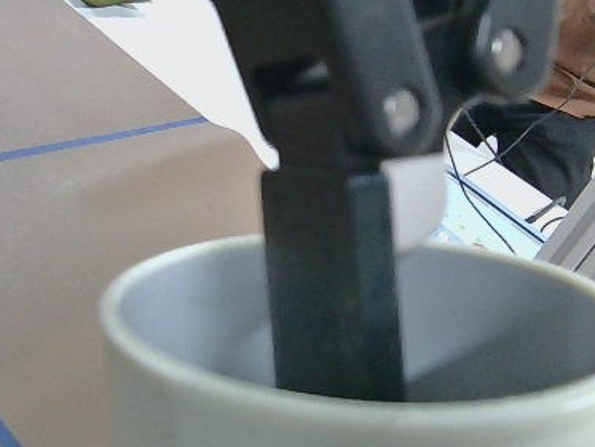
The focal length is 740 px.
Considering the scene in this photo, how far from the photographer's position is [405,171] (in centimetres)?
12.1

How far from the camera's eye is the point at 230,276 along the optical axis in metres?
0.148

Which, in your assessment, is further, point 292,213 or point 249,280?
point 249,280

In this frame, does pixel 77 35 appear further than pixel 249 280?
Yes

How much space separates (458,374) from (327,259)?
0.053 meters

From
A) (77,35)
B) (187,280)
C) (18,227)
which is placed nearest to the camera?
(187,280)

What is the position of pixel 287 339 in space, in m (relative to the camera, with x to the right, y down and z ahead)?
(-0.002, 0.021, 0.133)

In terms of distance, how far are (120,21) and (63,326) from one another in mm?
809

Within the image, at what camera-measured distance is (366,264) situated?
11.9 centimetres

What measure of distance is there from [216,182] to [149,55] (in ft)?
1.623

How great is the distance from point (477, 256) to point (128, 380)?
78 mm

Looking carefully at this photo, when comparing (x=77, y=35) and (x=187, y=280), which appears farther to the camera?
(x=77, y=35)

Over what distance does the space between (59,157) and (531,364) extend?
1.860ft

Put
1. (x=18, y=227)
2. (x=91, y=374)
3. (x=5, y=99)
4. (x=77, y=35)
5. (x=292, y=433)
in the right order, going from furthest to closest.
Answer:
(x=77, y=35), (x=5, y=99), (x=18, y=227), (x=91, y=374), (x=292, y=433)

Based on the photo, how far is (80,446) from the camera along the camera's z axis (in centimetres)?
43.0

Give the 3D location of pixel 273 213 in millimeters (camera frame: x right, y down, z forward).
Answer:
(-4, -2, 129)

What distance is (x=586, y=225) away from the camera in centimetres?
56.7

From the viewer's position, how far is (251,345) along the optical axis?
154 millimetres

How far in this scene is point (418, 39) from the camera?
112mm

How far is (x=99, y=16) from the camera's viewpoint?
3.837 feet

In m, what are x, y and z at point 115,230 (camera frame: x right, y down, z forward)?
(-0.148, 0.006, 0.597)

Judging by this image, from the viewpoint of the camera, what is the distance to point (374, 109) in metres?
0.110

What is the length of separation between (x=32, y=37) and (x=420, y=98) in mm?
777
